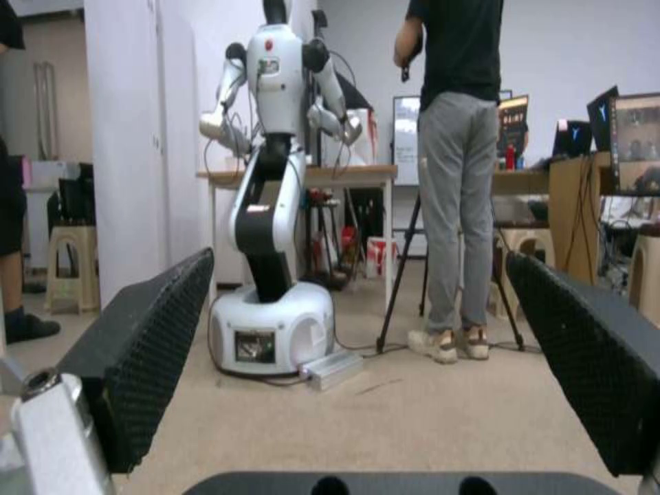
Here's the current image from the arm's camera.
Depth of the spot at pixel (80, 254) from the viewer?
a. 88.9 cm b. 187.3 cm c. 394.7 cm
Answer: b.
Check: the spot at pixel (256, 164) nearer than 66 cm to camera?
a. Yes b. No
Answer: b.
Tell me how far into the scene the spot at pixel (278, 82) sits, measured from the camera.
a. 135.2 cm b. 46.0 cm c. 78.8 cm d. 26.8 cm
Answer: a.
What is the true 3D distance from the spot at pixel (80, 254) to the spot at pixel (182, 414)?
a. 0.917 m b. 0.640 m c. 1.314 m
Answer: c.
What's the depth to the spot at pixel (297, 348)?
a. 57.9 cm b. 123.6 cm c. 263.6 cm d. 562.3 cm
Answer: b.
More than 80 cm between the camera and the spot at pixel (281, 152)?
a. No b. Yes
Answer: b.
